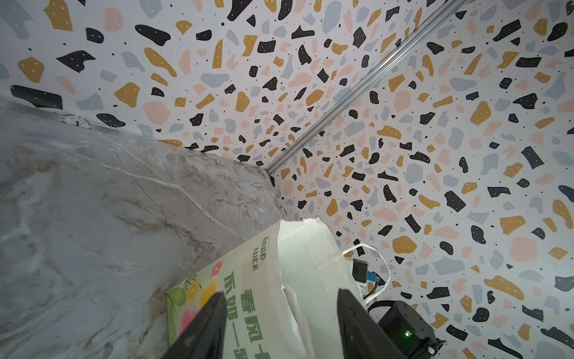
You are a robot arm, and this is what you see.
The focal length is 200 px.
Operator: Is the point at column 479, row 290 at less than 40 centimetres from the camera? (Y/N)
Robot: N.
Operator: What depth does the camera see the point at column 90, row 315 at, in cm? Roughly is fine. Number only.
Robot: 26
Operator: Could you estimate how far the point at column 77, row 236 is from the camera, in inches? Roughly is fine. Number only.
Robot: 12
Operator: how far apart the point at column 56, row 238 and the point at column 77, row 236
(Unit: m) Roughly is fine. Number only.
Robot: 0.02
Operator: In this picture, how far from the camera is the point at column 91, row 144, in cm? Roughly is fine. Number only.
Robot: 37
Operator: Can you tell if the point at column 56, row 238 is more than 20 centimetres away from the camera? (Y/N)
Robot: Y.
